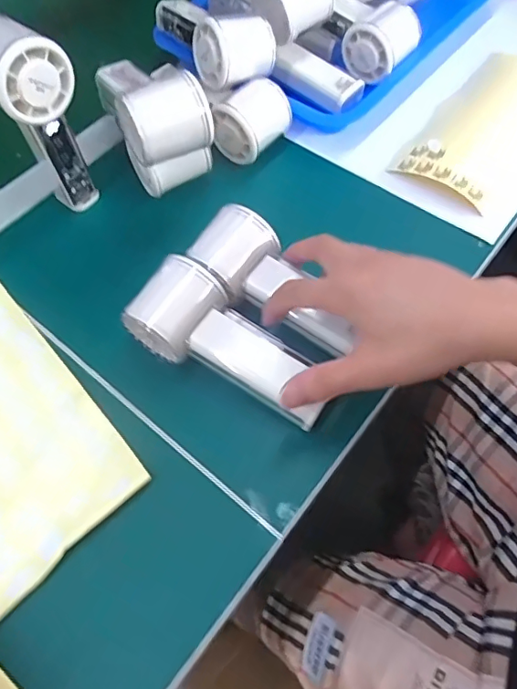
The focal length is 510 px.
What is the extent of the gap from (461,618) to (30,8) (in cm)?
156.6

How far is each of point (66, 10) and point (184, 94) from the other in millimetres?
1266

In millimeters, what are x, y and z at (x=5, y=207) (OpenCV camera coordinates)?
(-241, -131, 482)

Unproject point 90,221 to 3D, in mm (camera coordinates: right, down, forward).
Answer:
(-152, -112, 459)

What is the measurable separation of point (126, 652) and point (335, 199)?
0.388 m

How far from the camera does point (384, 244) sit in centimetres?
47.4

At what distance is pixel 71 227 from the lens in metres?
0.454

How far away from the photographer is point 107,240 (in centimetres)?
46.0

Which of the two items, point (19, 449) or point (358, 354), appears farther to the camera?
point (19, 449)

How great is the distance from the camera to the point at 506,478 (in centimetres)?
52.5

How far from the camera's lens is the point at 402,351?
0.908 feet

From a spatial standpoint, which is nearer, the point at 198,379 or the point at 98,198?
the point at 198,379

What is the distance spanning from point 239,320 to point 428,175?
0.722ft

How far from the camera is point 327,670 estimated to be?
1.577ft

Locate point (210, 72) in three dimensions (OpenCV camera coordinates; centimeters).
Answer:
(-4.3, -24.4, 44.4)

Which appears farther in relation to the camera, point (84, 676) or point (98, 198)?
point (98, 198)

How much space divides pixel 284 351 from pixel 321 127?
24.7 centimetres

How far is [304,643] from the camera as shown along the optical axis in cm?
49.4

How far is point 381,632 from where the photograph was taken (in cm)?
46.7

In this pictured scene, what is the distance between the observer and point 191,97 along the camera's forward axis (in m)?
0.362

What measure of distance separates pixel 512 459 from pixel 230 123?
1.398ft

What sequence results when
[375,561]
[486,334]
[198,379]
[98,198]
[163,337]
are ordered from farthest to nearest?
[375,561] → [98,198] → [198,379] → [163,337] → [486,334]

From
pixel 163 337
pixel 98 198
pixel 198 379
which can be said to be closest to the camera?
pixel 163 337
